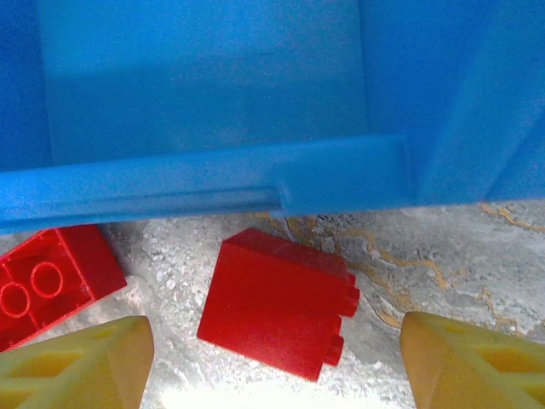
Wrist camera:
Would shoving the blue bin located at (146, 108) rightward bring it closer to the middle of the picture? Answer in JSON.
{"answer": "yes"}
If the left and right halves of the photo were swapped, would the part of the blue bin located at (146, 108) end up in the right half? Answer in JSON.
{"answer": "yes"}
